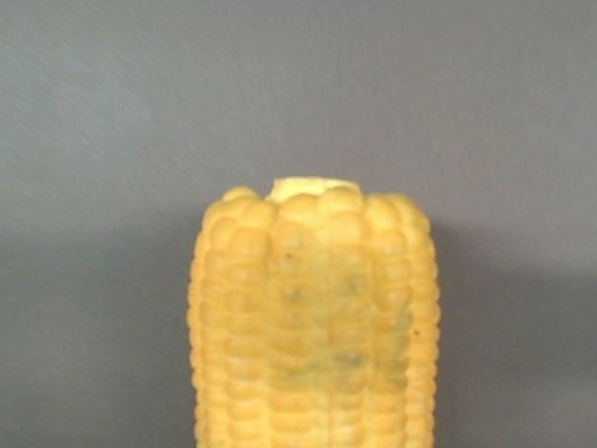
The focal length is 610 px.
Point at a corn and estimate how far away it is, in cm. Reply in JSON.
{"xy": [316, 312], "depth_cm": 10.9}
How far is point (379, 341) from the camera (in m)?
0.11
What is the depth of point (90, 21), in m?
0.17
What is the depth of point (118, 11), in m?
0.17
